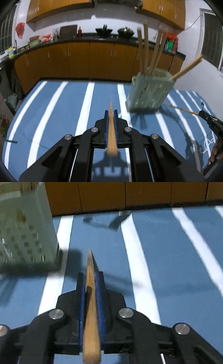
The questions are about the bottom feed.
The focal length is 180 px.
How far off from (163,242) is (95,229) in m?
0.139

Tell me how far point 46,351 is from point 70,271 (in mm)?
235

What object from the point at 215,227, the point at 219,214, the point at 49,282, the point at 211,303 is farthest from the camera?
the point at 219,214

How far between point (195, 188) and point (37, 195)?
1.624 metres

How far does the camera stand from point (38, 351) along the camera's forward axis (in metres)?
0.059

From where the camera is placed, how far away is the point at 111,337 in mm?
74

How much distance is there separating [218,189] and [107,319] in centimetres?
187.2

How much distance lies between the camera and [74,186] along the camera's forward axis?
1308mm

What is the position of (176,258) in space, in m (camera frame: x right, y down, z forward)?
(0.111, -0.020, 0.300)

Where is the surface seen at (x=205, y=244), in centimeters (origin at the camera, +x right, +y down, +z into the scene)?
(18.4, -4.6, 32.0)

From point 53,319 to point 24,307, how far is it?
195mm

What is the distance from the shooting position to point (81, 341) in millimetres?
71

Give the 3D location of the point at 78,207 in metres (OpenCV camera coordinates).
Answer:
(-0.275, -0.552, 1.458)

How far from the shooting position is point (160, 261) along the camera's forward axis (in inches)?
11.71

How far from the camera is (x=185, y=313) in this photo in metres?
0.230

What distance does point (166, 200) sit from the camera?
1485 millimetres

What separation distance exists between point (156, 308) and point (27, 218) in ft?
0.678

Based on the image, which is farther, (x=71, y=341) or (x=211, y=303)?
(x=211, y=303)

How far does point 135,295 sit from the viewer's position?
256mm

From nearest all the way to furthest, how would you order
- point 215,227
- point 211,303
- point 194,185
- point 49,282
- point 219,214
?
point 211,303, point 49,282, point 215,227, point 219,214, point 194,185

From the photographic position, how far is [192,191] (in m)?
1.428

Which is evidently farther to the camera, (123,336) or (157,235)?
(157,235)

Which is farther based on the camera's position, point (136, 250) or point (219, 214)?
point (219, 214)
